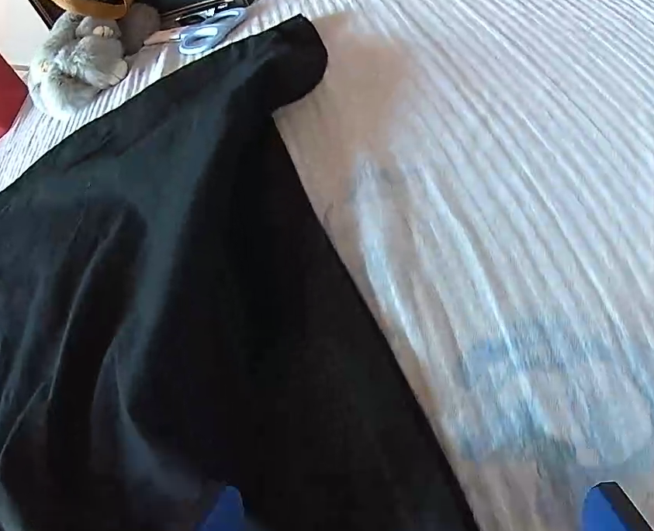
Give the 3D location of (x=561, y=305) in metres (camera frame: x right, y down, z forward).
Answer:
(0.083, 0.013, 0.156)

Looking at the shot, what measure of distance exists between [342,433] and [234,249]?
0.299 feet

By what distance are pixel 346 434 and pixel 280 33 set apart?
276mm

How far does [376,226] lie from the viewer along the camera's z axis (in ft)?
0.658

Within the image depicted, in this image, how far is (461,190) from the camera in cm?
19.8

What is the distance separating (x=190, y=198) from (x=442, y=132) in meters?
0.121

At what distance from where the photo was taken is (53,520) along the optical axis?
0.515 ft

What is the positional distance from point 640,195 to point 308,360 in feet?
0.504

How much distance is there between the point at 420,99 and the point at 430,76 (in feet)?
0.075

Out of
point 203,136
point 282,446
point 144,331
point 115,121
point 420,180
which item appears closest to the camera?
point 282,446

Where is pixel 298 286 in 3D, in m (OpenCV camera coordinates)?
(-0.011, 0.008, 0.190)

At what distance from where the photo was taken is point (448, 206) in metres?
0.195

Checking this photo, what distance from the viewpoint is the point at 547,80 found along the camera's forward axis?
224 millimetres

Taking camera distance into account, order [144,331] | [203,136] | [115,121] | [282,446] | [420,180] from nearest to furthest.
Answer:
1. [282,446]
2. [144,331]
3. [420,180]
4. [203,136]
5. [115,121]

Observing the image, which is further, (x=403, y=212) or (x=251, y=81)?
(x=251, y=81)

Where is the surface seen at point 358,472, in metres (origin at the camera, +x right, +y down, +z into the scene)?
(0.009, 0.065, 0.141)

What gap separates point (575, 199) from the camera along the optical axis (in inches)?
7.04

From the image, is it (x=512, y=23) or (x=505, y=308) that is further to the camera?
(x=512, y=23)

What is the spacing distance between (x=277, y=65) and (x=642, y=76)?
206 millimetres

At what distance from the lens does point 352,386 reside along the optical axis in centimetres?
15.9

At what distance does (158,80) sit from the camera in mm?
339

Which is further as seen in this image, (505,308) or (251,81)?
(251,81)

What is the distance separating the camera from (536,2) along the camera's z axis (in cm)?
27.4
